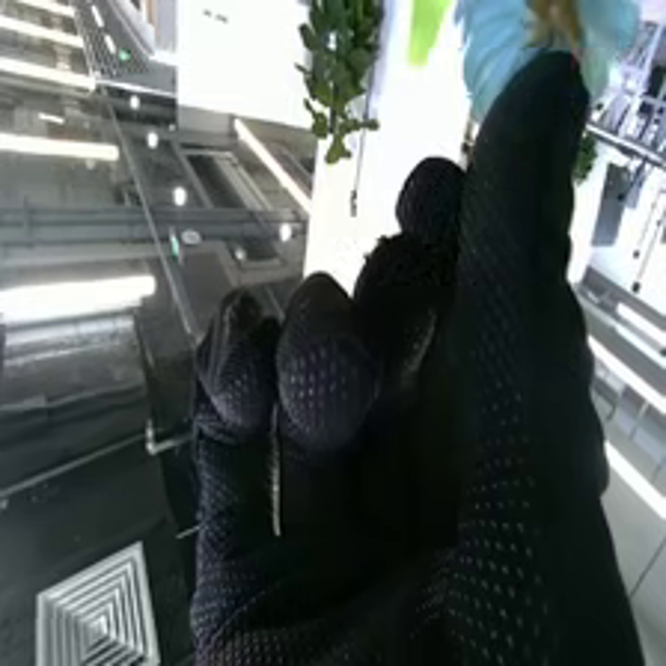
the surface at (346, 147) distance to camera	244 centimetres.
